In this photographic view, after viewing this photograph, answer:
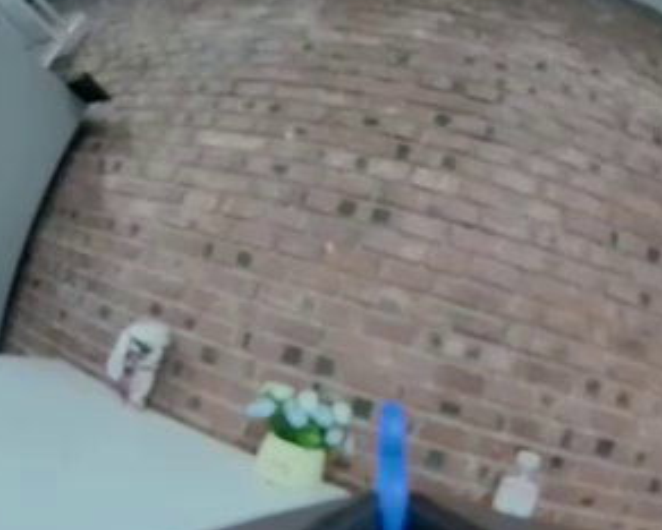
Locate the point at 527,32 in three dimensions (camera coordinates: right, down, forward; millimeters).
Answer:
(545, -721, 845)

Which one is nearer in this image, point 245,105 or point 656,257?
point 656,257

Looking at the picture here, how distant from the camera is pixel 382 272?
0.714m

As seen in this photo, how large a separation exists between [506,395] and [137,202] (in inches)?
41.02

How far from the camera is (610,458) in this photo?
1.616ft

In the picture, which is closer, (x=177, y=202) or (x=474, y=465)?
(x=474, y=465)

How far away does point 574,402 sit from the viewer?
54.9cm

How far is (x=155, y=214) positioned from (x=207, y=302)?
0.308 metres

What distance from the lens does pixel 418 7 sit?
93.9cm

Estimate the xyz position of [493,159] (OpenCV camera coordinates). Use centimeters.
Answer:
(36.8, -25.8, 74.0)

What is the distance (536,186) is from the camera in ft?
2.296

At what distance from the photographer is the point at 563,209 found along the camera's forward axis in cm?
67.2

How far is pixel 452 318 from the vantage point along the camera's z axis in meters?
0.656

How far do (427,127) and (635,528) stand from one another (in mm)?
1067

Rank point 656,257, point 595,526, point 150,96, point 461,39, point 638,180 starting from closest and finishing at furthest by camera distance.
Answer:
1. point 595,526
2. point 656,257
3. point 638,180
4. point 461,39
5. point 150,96

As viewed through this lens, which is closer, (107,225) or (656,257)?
(656,257)

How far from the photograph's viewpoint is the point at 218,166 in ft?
2.914

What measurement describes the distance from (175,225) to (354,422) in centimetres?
65.0

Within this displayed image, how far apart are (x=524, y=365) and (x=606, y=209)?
1.409 feet

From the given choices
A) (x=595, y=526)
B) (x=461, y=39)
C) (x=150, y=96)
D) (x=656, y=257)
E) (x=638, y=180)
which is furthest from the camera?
(x=150, y=96)

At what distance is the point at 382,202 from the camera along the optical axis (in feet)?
2.498

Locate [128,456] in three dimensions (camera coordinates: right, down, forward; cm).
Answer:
(-33.9, 29.2, 46.8)

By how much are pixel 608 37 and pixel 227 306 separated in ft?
4.509
